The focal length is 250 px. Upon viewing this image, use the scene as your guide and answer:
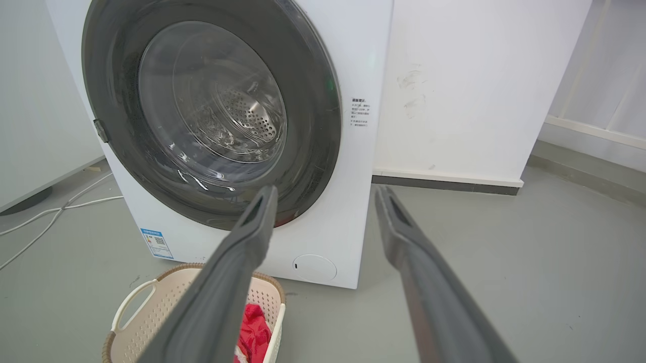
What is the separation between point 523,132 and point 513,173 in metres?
0.18

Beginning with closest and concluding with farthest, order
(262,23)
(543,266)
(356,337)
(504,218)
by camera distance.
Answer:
(262,23), (356,337), (543,266), (504,218)

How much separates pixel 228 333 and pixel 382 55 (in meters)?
0.39

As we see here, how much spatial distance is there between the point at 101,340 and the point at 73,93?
1096mm

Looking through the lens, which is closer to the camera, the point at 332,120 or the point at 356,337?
the point at 332,120

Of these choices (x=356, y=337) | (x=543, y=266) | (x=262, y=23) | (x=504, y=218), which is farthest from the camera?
(x=504, y=218)

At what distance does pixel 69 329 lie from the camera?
579mm

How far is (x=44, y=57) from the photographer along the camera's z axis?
938 mm

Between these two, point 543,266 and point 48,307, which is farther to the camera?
point 543,266

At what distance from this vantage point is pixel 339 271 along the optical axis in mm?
632

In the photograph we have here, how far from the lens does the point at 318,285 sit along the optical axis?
27.70 inches

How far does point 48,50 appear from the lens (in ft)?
3.10

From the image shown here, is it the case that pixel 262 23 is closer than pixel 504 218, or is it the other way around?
pixel 262 23

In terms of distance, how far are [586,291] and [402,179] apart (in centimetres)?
68.1

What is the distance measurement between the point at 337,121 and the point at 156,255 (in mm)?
706

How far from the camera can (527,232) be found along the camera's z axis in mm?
884

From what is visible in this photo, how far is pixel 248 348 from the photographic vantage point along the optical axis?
46.0 cm

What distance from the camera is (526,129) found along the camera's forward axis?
946mm

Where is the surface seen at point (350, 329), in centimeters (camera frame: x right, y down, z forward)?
(7.2, 36.4, 59.8)

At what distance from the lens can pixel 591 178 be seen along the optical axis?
1149 millimetres

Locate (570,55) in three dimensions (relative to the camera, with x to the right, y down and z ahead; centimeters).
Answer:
(85.7, -42.4, 80.3)

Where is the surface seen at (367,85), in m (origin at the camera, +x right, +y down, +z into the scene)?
(0.074, -0.148, 0.391)

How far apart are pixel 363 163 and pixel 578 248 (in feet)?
3.02
